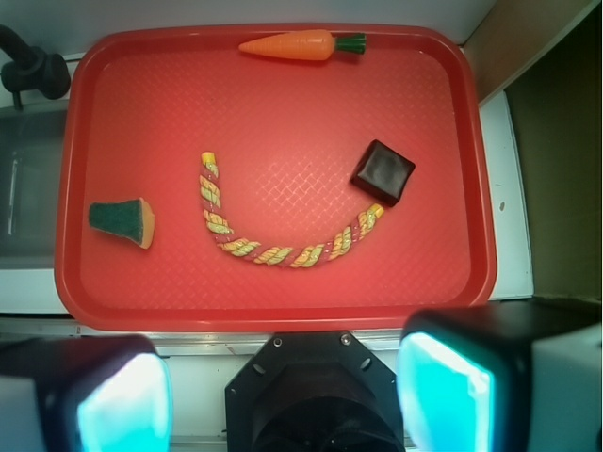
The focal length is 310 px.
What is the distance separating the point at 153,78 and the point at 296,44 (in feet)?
0.480

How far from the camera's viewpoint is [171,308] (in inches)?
11.08

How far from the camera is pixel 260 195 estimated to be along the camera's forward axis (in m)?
0.291

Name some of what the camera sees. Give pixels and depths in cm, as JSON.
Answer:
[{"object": "red tray", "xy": [273, 282], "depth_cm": 28.4}, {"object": "green sponge", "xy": [122, 222], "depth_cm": 26.8}]

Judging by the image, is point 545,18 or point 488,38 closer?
point 545,18

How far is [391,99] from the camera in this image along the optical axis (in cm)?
30.2

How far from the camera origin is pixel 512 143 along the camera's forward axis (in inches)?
12.22

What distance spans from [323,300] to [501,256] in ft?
0.606

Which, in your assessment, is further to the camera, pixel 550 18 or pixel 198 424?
pixel 198 424

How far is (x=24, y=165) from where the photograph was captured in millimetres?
305

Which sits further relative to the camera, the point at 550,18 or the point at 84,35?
the point at 84,35

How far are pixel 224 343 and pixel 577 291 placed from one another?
315 millimetres

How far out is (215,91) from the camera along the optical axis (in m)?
0.302

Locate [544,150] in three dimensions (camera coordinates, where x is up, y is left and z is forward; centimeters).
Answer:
(7.6, -24.4, 27.4)

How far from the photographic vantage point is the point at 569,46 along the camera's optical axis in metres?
0.222

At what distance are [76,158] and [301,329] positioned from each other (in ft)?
0.864

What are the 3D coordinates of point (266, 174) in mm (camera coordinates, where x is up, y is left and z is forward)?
(53, 19, 293)

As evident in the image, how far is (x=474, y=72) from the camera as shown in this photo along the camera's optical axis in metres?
0.308
